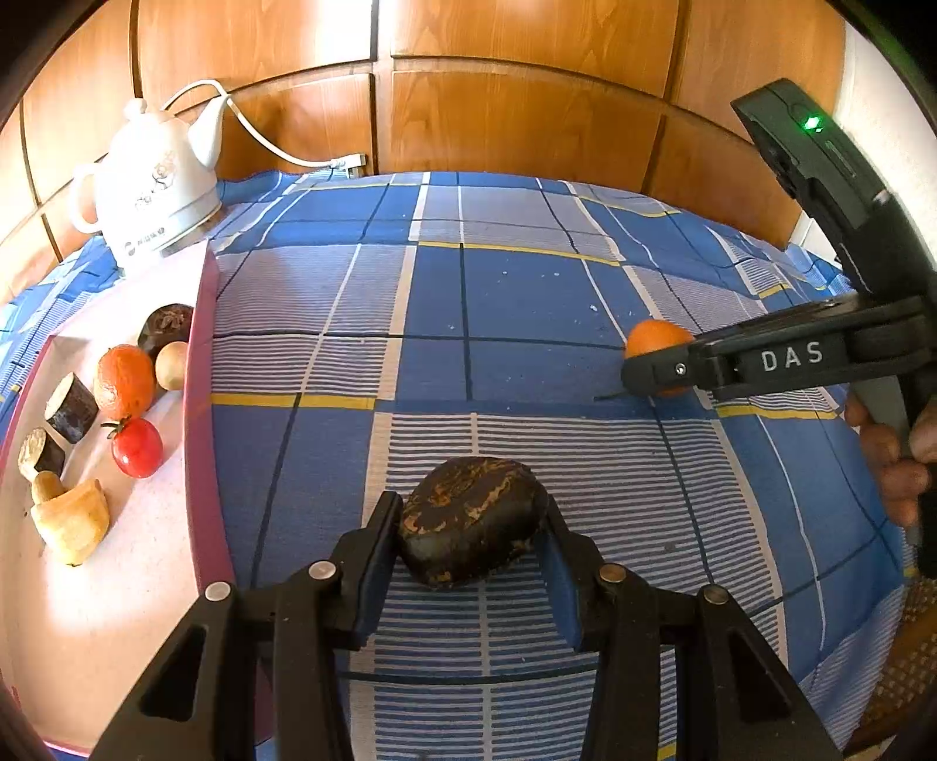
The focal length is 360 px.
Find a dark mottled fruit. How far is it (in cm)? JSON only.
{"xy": [473, 516], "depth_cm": 9.3}
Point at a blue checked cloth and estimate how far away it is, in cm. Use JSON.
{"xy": [402, 323], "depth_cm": 19.3}
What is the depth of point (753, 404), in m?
0.175
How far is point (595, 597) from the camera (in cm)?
6.9
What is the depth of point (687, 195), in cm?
41.6
